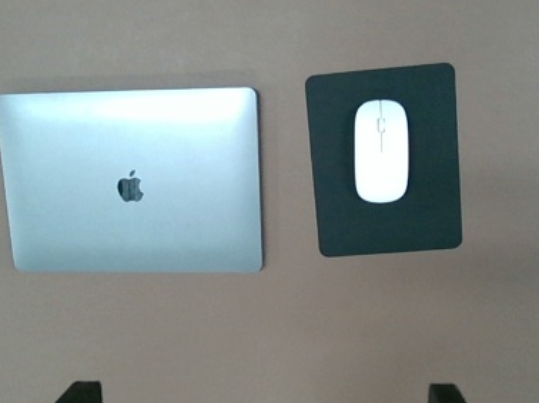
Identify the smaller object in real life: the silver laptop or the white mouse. the white mouse
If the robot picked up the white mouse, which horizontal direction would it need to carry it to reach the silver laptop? left
